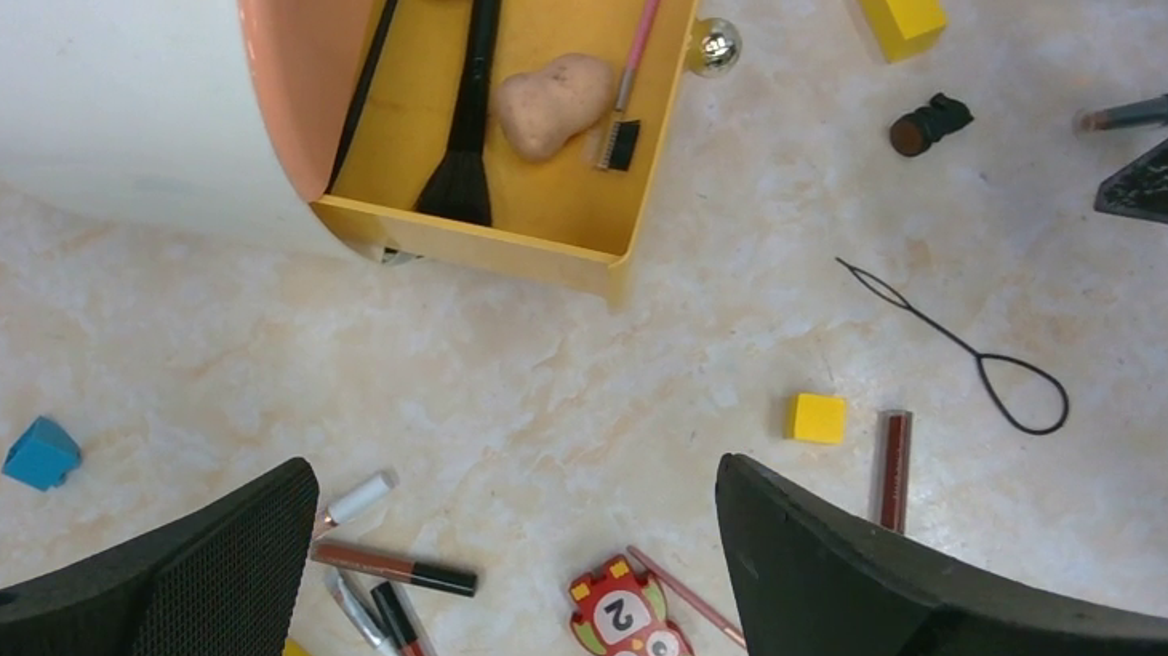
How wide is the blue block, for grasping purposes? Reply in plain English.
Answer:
The width of the blue block is 3.7cm.
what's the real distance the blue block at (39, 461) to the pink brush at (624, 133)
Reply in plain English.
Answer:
The estimated distance from the pink brush at (624, 133) to the blue block at (39, 461) is 41.1cm.
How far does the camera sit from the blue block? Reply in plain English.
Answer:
From the viewpoint of this photo, the blue block is 44.0cm away.
